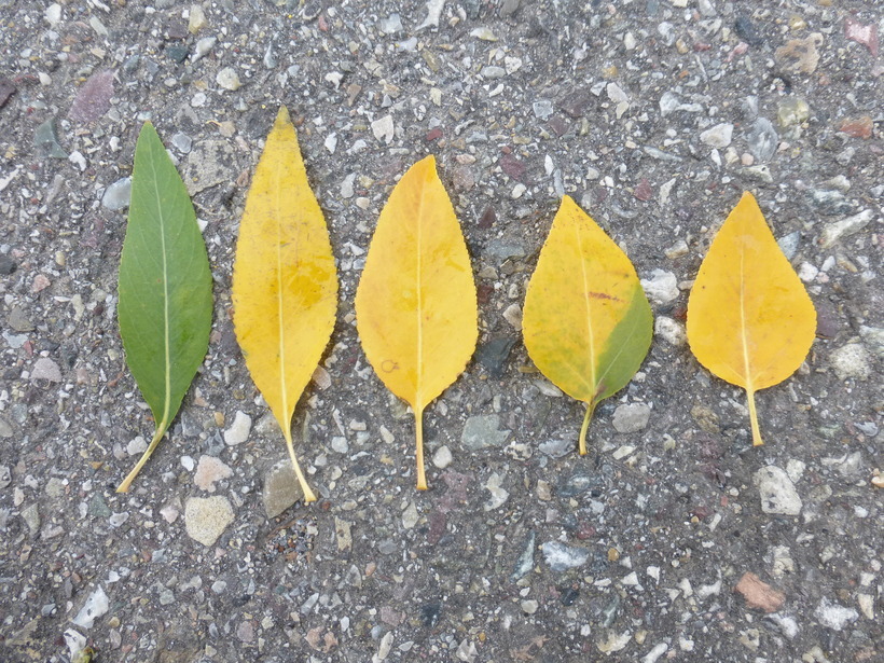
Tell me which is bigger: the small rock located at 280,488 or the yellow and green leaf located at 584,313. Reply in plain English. bigger is the yellow and green leaf
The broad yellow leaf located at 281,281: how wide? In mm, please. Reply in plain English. 24 millimeters wide.
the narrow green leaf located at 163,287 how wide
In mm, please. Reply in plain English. Close to 20 millimeters.
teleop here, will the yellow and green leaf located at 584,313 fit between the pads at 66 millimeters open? Yes
